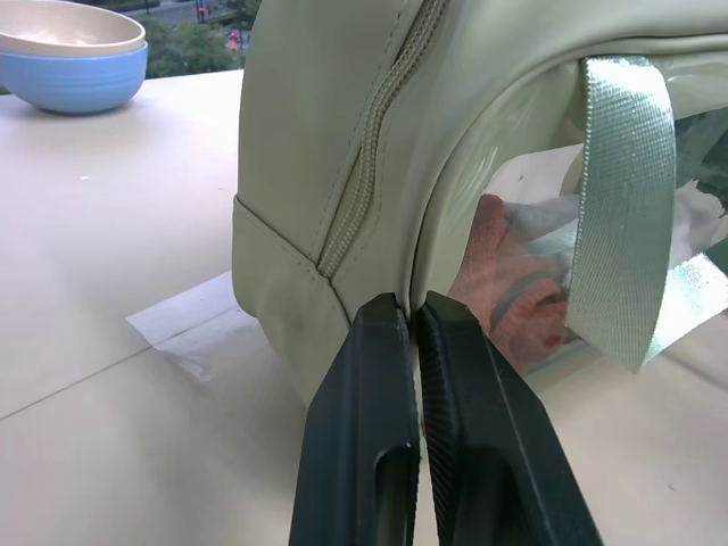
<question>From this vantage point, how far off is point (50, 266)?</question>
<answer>0.248 metres</answer>
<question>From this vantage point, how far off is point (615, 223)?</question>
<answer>0.105 metres</answer>
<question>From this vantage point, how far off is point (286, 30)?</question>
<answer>0.121 metres</answer>
